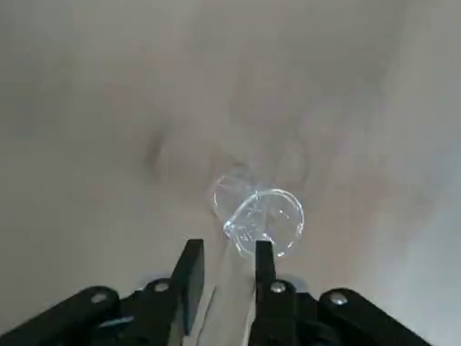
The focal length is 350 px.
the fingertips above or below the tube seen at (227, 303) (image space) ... above
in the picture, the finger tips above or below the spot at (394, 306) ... above
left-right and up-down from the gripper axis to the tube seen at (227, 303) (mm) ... 12 left and 97 down
